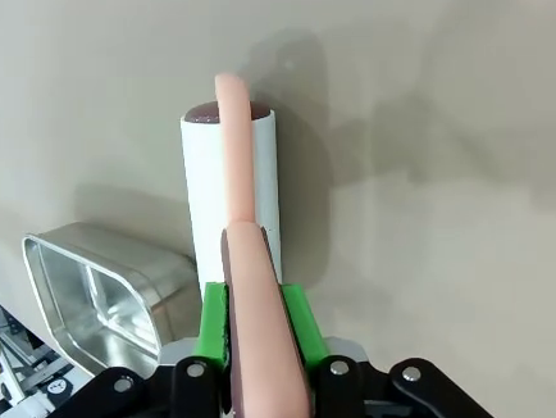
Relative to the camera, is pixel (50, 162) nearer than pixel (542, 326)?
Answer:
Nope
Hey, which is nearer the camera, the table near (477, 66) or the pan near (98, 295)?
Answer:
table
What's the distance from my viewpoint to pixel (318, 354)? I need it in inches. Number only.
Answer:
4.4
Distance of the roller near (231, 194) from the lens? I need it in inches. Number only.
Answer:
6.9
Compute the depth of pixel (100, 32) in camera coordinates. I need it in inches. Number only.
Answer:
11.3
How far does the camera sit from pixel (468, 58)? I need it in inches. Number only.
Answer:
6.3
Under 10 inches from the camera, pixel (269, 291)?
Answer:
Yep
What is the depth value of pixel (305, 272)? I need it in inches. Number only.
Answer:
9.8
